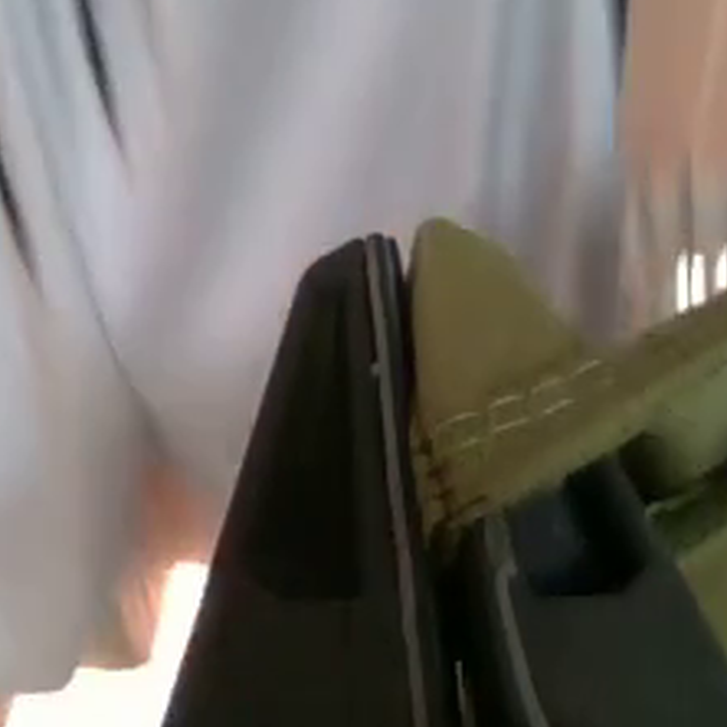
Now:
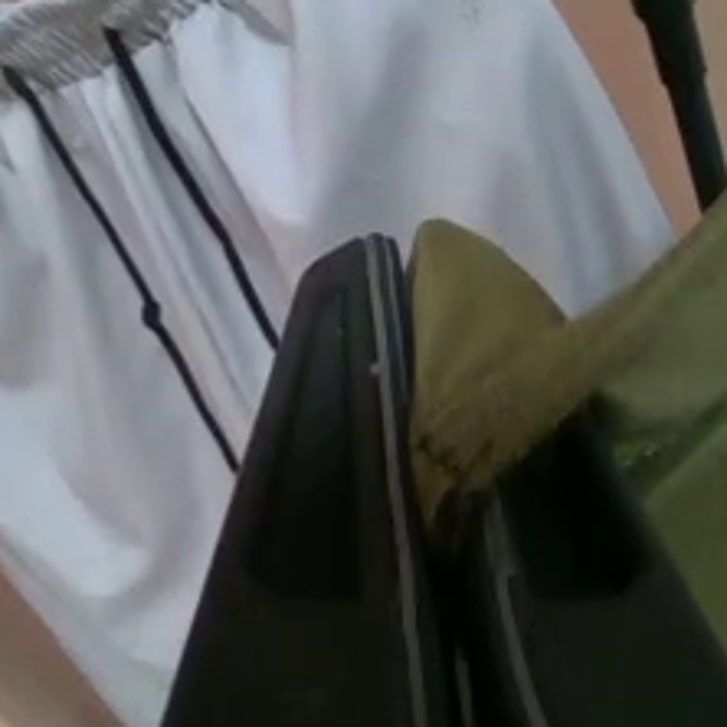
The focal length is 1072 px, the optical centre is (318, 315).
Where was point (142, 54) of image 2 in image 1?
out of view
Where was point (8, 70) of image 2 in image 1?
out of view
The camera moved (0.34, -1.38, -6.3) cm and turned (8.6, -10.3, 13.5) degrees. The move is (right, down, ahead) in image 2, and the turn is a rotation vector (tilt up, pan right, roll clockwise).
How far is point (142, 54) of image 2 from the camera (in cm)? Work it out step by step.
In image 1: out of view, so can't triangulate
Depth by eye ≈ 39.9 cm
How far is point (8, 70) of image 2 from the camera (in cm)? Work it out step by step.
In image 1: out of view, so can't triangulate
Depth by eye ≈ 41.2 cm
